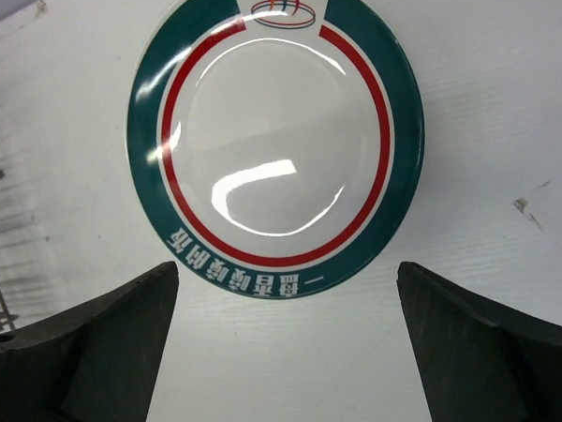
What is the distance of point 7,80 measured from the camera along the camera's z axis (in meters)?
0.36

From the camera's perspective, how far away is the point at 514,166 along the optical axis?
231 millimetres

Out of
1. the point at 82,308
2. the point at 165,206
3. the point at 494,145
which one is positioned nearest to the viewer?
the point at 82,308

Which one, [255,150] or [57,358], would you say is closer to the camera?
[57,358]

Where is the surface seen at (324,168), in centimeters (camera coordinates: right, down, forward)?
(3.1, -3.0, 25.9)

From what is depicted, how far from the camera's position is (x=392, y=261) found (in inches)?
10.62

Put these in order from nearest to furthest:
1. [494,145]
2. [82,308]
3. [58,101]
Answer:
[82,308] < [494,145] < [58,101]

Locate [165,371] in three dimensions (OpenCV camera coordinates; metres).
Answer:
(-0.115, 0.160, 0.365)

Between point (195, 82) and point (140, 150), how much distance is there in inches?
2.55

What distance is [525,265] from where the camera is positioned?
0.24 m

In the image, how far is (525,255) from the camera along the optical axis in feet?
0.79

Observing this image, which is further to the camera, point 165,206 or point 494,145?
point 165,206

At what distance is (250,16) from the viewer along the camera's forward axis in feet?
0.80

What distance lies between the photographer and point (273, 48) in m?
0.25

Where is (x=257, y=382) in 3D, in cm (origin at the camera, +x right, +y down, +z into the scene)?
(-2.1, 15.5, 33.1)

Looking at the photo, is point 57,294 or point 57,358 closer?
point 57,358

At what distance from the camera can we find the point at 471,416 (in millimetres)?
88

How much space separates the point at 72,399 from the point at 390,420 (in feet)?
0.94

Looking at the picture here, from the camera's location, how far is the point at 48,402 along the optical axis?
71mm

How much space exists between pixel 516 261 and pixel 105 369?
25.2 cm

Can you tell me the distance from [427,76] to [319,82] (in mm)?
71

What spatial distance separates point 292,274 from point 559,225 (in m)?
0.17

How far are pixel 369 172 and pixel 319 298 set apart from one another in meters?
0.11
